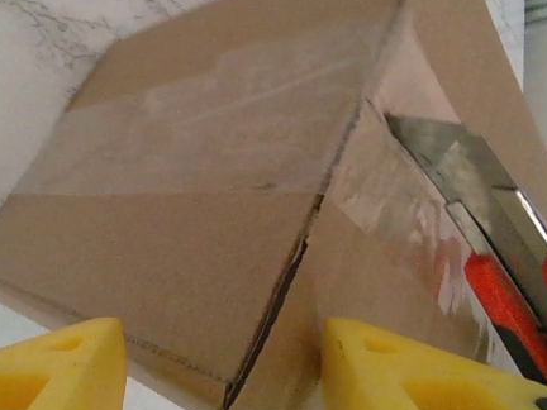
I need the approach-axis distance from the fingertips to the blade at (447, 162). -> 30 millimetres
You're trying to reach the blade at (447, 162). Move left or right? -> right
